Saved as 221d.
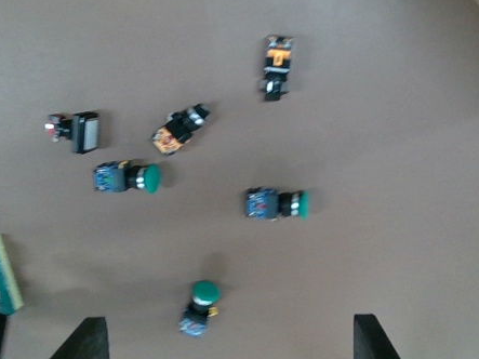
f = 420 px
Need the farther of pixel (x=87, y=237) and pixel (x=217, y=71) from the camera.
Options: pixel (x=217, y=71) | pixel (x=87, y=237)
pixel (x=87, y=237)
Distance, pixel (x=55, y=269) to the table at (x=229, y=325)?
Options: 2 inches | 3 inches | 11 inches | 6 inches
11 inches
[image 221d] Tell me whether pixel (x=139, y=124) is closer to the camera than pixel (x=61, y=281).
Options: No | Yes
Yes
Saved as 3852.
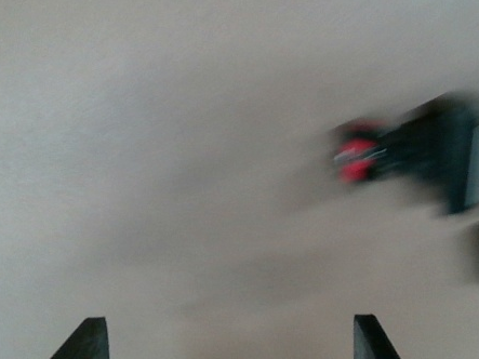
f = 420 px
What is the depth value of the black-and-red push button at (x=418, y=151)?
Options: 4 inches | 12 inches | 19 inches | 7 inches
7 inches
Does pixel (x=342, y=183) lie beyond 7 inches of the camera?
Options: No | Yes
Yes
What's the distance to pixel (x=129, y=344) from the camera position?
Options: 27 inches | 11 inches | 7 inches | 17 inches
11 inches
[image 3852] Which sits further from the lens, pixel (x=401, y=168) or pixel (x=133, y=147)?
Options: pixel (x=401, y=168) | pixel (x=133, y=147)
pixel (x=133, y=147)
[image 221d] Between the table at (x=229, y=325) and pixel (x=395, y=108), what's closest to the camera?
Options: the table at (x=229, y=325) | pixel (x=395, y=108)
pixel (x=395, y=108)
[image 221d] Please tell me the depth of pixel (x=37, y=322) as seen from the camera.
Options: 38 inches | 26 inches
26 inches
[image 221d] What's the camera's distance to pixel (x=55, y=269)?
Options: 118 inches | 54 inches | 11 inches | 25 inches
25 inches
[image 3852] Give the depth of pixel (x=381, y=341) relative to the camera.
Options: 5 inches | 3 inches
5 inches
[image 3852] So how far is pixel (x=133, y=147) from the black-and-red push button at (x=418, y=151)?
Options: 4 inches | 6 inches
6 inches
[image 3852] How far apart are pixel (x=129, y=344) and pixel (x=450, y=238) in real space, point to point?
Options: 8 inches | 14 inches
8 inches
